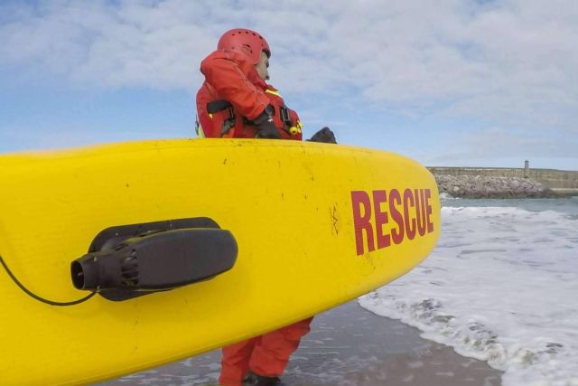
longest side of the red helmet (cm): 27
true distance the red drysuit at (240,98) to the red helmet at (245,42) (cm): 51
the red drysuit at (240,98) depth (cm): 367
